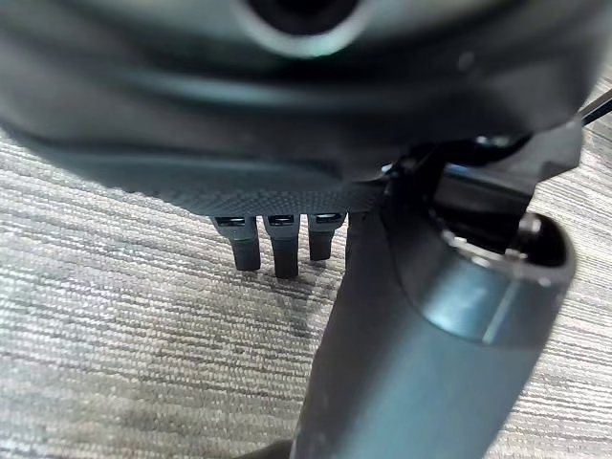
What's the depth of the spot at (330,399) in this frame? It's roughly 7.8 cm from the lens.
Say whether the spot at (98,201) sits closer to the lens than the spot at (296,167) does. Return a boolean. False
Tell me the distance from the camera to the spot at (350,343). The spot at (350,343) sits about 7.3 cm away.
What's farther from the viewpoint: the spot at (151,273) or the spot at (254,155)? The spot at (151,273) is further away.
